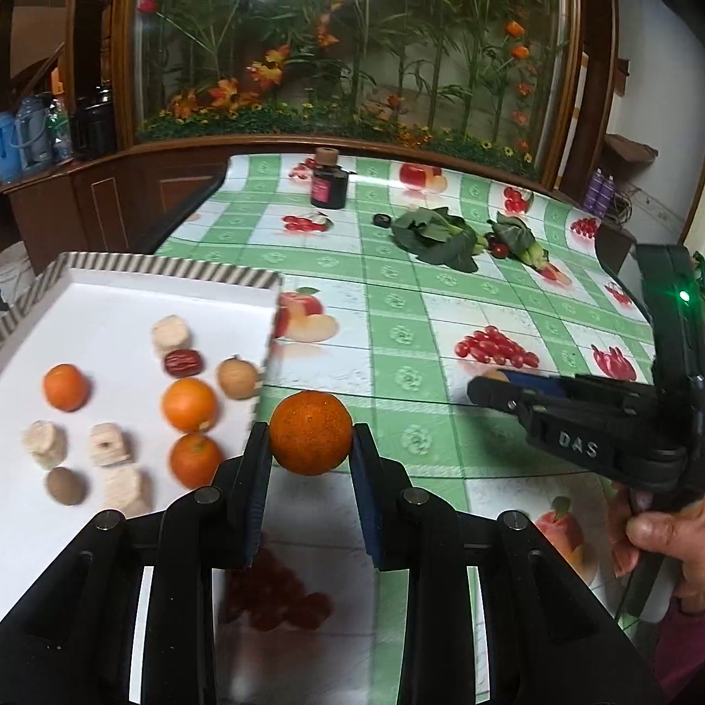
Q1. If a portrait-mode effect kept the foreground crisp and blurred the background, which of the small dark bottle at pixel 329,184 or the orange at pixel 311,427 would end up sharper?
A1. the orange

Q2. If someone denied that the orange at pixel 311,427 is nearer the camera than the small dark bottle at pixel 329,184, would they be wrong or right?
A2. wrong

